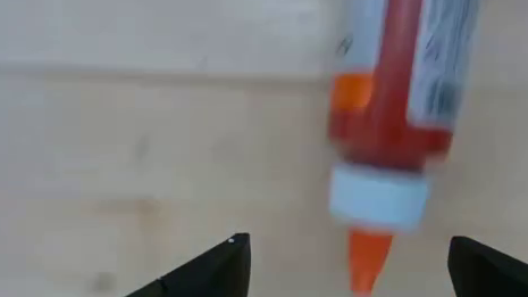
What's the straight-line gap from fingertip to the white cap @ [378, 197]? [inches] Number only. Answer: 1.1
